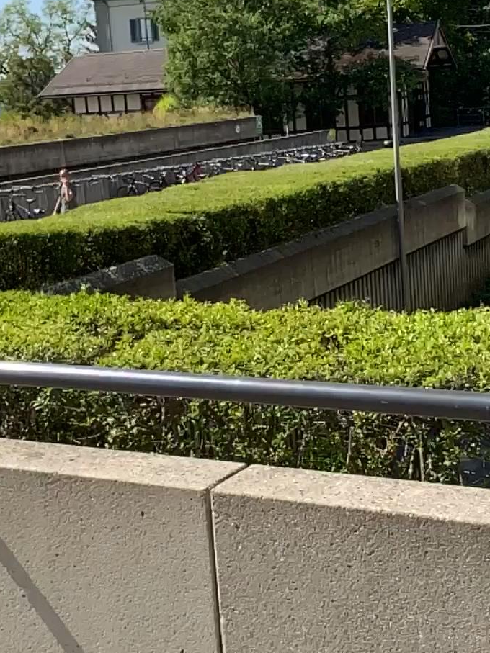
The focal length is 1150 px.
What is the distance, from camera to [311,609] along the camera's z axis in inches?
91.0

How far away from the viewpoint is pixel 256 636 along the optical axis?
239cm

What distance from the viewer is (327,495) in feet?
7.43

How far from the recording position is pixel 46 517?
260 cm

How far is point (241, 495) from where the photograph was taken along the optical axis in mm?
2359

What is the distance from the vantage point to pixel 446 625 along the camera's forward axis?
2178 mm
